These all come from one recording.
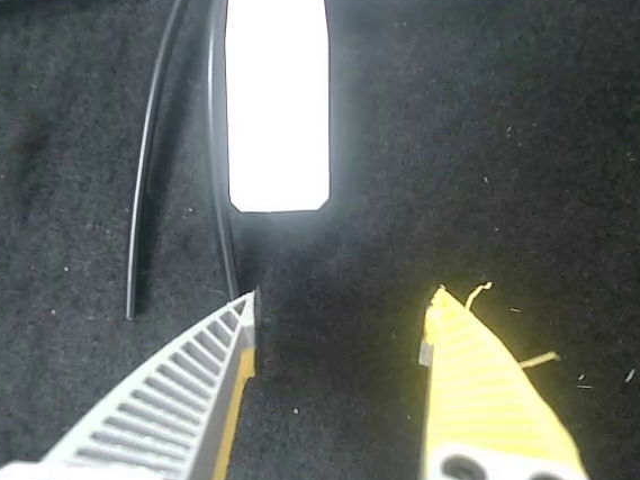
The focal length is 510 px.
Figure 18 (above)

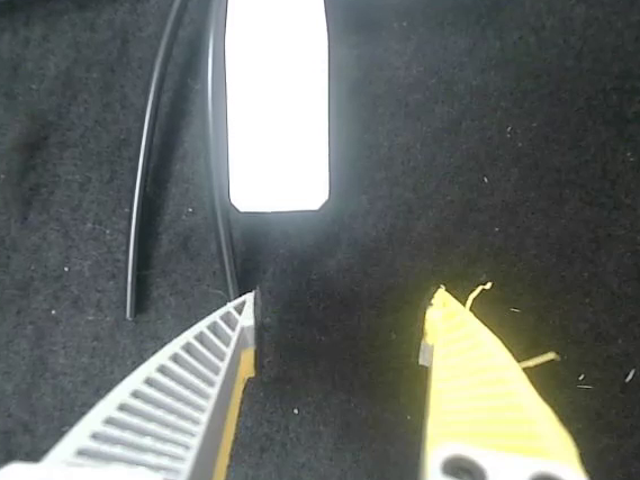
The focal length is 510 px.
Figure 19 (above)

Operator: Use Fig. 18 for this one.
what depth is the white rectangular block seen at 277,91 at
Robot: 4.1 inches.
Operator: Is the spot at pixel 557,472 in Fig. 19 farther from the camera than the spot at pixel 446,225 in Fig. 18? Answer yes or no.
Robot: No.
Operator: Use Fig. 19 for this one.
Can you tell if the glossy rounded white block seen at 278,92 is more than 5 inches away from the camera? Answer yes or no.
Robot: No.
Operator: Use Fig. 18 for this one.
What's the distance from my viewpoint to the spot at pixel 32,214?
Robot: 5.4 inches.
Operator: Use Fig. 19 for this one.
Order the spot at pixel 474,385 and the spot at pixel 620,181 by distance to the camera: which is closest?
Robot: The spot at pixel 474,385.
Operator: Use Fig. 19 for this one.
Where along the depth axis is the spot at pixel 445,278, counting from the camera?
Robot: 5.5 inches.
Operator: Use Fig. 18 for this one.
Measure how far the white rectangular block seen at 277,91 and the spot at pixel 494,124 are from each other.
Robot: 2.5 inches.
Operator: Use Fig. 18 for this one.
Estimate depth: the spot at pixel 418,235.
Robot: 5.5 inches.
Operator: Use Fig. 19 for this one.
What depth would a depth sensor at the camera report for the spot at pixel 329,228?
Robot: 5.4 inches.
